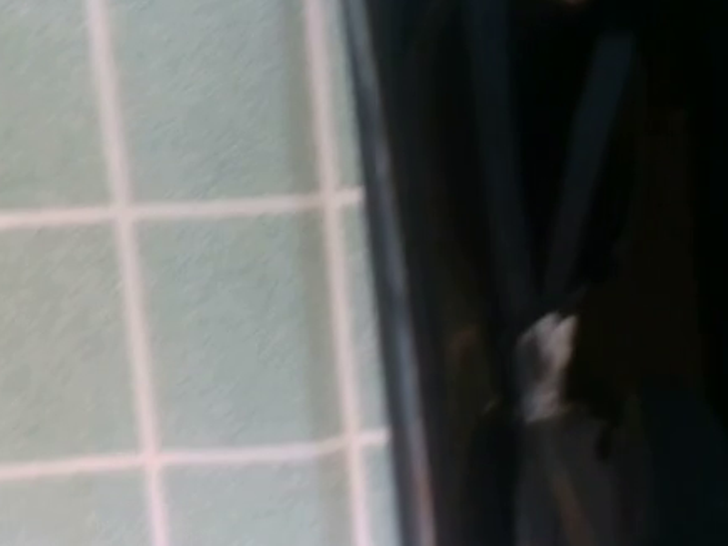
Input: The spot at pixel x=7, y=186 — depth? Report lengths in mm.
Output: About 203 mm from the camera.
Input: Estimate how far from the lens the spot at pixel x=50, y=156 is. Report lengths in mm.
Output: About 203 mm.
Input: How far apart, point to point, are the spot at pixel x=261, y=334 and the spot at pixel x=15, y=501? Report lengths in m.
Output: approx 0.060 m
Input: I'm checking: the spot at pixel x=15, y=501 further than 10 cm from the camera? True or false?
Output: True.
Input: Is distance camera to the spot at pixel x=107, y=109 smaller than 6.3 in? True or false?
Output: False.
